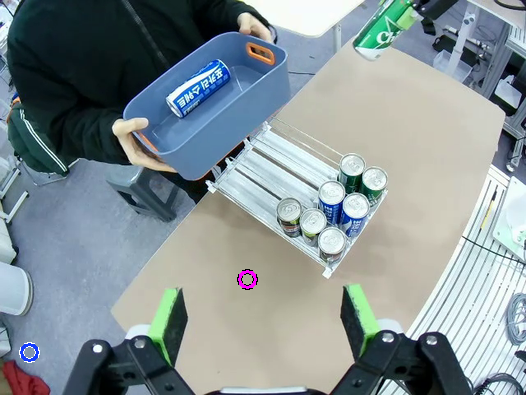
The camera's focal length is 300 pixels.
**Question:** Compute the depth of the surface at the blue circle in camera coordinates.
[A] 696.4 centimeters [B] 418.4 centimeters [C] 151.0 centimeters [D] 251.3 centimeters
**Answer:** [C]

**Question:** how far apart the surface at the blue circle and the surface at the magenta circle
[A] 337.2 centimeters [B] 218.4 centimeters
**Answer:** [B]

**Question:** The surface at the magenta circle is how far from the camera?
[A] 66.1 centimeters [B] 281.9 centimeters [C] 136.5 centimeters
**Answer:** [A]

